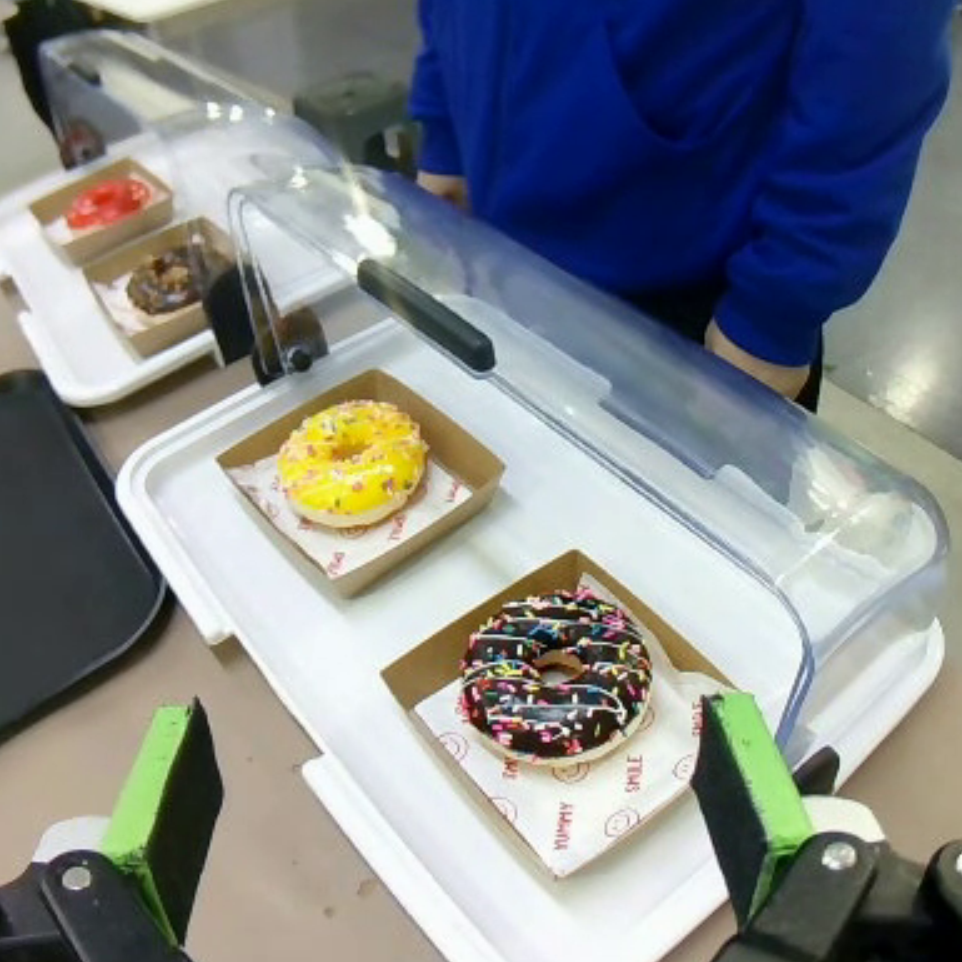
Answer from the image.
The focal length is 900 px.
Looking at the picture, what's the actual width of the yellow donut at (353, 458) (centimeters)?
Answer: 9.1
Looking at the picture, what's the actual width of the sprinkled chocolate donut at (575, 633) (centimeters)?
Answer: 9.2
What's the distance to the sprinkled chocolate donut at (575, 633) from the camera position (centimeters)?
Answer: 44.2
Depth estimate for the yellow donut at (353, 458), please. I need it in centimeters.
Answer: 55.3
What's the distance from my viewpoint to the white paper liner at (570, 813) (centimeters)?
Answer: 40.4
